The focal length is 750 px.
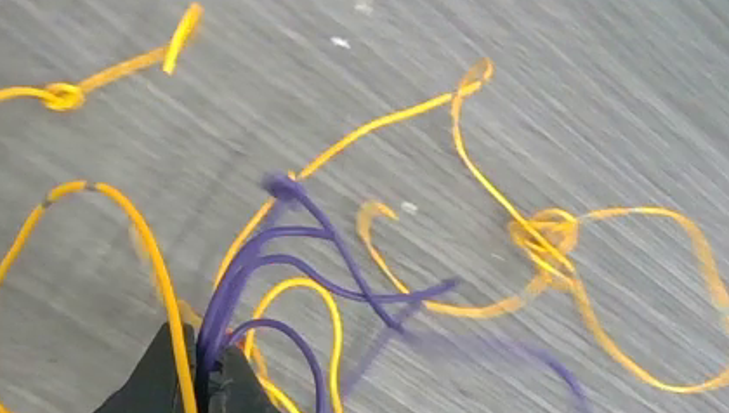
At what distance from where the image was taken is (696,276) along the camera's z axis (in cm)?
30.3

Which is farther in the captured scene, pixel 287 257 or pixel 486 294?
pixel 486 294

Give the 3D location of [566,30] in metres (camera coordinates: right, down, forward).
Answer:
(0.067, -0.060, 0.282)

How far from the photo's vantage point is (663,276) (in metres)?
0.295

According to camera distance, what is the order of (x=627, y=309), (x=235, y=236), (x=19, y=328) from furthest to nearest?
(x=627, y=309) > (x=235, y=236) > (x=19, y=328)

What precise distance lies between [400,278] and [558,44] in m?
0.102

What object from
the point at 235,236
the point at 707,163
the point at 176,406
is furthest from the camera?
the point at 707,163

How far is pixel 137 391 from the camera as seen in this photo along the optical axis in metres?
0.106

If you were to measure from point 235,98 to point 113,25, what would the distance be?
1.58 inches

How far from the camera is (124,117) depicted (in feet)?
0.668

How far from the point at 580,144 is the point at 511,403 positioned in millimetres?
93

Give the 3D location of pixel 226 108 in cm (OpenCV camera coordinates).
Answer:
(-4.1, -2.9, 21.9)

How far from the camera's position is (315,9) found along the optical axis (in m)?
0.236

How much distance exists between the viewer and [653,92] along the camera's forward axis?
0.982 feet

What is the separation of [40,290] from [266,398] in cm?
10.9

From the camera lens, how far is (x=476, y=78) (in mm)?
262

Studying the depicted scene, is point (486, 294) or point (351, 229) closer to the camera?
point (351, 229)

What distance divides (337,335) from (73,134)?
9.8cm

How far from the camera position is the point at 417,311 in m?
0.244

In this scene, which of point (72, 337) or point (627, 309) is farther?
point (627, 309)

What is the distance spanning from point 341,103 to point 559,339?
0.367 feet

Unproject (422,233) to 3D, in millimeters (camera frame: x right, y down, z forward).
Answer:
(17, 9, 247)

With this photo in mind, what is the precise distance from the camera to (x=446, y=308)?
250 mm
